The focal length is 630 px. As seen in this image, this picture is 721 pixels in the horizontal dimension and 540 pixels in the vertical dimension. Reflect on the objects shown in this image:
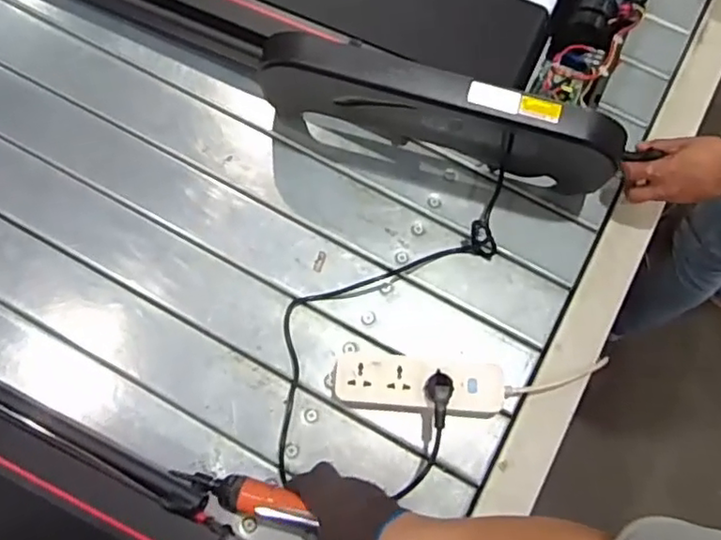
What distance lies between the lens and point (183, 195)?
0.911 m

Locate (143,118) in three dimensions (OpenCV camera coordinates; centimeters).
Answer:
(-34.1, -23.8, 98.2)

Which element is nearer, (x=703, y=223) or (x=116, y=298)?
(x=116, y=298)

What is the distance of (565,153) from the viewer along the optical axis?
2.905 feet

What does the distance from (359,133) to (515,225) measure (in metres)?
0.272

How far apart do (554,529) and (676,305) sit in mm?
1101

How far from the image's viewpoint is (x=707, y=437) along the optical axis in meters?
1.558

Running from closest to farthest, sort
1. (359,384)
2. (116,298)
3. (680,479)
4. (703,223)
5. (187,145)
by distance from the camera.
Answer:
1. (359,384)
2. (116,298)
3. (187,145)
4. (703,223)
5. (680,479)

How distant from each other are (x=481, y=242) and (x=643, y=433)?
3.123 feet

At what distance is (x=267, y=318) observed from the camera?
857mm

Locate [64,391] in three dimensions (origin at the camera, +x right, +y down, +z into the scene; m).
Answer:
(-0.409, 0.168, 0.864)

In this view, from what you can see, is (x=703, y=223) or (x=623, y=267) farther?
(x=703, y=223)

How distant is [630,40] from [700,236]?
0.378 meters

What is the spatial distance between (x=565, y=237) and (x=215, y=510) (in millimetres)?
605

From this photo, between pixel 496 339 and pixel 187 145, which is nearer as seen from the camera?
pixel 496 339

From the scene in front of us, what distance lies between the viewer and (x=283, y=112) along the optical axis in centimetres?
92.9

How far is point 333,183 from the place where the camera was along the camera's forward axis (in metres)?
0.918

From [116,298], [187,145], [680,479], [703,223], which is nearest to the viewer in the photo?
[116,298]

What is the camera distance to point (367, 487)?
0.735 m

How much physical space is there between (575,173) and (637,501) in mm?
947

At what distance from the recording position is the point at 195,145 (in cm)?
96.2

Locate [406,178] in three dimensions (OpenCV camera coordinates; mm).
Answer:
(67, -136, 927)

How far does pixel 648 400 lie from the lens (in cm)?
156.5
